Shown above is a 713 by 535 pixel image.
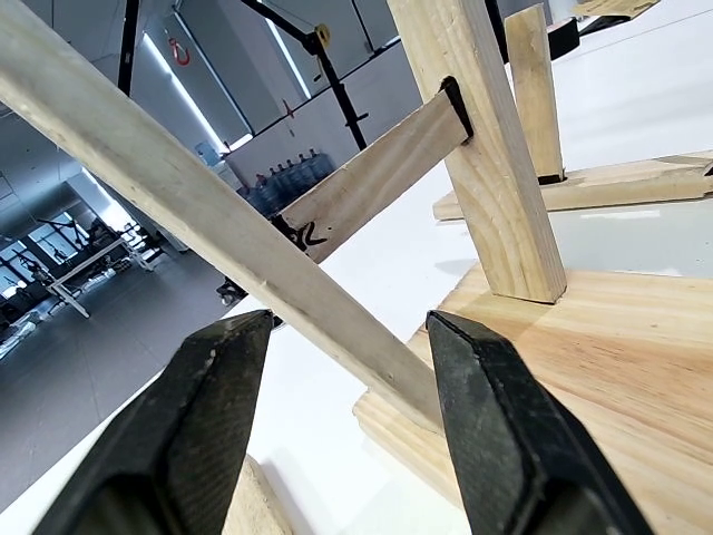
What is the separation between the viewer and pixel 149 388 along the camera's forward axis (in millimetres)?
61

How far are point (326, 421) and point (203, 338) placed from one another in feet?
0.614

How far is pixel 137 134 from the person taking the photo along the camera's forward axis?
9.0 centimetres

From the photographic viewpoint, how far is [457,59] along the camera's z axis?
0.491ft

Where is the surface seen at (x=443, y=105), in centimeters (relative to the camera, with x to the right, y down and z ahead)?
(4.0, -8.7, 15.7)

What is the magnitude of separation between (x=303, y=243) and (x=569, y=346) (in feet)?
0.469

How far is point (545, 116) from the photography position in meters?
0.260

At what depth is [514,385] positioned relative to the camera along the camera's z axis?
2.44 inches

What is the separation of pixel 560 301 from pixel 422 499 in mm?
135

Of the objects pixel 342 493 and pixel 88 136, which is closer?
pixel 88 136

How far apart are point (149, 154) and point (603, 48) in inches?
31.14

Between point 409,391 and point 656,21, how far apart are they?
2.659ft

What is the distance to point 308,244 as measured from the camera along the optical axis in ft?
0.434

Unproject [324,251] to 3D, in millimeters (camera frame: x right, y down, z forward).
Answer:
(-13, -16, 136)

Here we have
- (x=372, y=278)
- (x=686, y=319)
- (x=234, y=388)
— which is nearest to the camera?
(x=234, y=388)

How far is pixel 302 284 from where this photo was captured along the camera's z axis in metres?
0.113

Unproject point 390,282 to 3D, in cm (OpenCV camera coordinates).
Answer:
(3.4, -0.9, 34.5)

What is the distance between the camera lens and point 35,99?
7.9 cm

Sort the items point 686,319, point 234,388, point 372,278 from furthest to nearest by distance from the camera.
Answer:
point 372,278
point 686,319
point 234,388

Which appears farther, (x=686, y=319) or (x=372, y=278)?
(x=372, y=278)

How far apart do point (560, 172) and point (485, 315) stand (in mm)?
163

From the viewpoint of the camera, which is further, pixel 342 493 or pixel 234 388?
pixel 342 493

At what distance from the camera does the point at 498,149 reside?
0.165 metres
